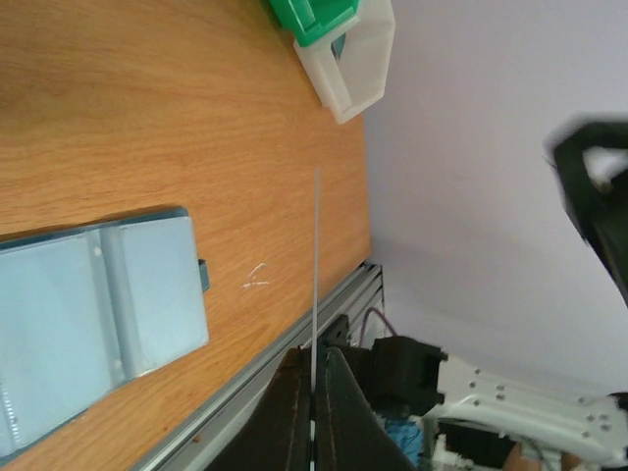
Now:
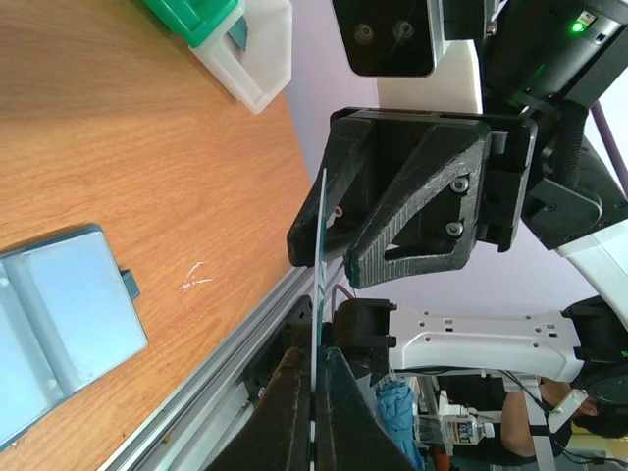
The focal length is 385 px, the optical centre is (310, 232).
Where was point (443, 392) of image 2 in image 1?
[442, 436]
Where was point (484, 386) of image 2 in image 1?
[484, 439]
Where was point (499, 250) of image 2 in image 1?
moved
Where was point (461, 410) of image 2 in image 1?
[458, 460]
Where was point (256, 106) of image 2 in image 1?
[343, 116]
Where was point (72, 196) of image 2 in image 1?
[168, 175]
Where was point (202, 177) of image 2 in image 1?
[280, 177]
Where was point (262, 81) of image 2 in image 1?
[354, 92]
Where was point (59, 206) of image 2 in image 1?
[156, 183]
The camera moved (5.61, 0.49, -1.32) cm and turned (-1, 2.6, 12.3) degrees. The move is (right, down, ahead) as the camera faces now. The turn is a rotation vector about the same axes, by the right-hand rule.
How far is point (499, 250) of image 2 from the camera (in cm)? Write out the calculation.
Match in image 1: it moved, so can't triangulate
Depth ≈ 18.9 cm
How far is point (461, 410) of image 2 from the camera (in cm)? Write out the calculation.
Match in image 1: (458, 460)
Lens distortion: small
With the camera's turn undone = (458, 460) rotated by (1, -2.6, -12.3) degrees = (480, 413)
Shift in x = 480 - 461 = 19 px
Pixels from centre = 480 - 310 = 170 px
Depth = (focal length * move right - pixels from centre * move ahead) / shift = (385 * 5.61 - 170 * (-1.32)) / 19 = (2159.85 - (-224.4)) / 19 = 2384.25 / 19 = 125.5 cm
